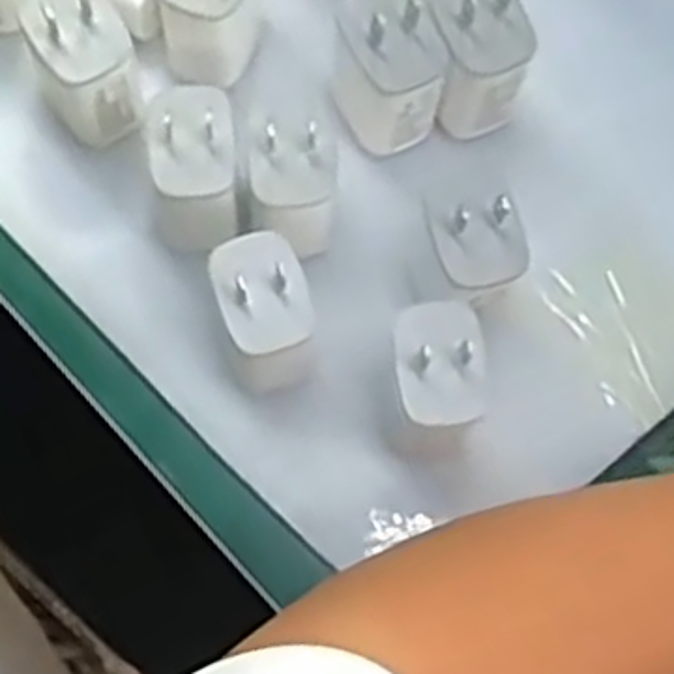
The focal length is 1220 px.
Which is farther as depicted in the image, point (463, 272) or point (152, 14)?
point (152, 14)

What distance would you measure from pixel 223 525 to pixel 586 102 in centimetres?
20.7

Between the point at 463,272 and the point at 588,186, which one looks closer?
the point at 463,272

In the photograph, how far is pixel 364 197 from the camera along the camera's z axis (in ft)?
1.477

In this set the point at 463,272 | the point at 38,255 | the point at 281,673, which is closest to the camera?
the point at 281,673

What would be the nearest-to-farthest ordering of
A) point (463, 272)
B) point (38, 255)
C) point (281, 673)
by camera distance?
1. point (281, 673)
2. point (463, 272)
3. point (38, 255)

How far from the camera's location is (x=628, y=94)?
0.470m

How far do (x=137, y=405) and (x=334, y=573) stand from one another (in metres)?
0.091

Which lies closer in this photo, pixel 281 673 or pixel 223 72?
pixel 281 673

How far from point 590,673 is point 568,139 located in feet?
0.633

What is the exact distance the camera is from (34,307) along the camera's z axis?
0.441 meters

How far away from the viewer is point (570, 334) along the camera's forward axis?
1.458 feet

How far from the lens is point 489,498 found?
42.7cm

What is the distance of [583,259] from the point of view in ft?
1.481

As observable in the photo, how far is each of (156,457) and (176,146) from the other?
107 millimetres

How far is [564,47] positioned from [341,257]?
0.396 feet

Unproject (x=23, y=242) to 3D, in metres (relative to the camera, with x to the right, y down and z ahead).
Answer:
(-0.115, -0.035, 0.444)

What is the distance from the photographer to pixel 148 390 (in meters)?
0.430

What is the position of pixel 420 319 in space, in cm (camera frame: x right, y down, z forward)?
(2.6, -0.5, 38.9)

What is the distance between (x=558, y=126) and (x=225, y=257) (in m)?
0.148

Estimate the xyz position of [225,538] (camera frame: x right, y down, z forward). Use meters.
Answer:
(-0.039, 0.070, 0.420)

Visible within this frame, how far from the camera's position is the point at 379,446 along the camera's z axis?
0.427 metres

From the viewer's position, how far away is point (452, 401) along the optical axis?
386 mm
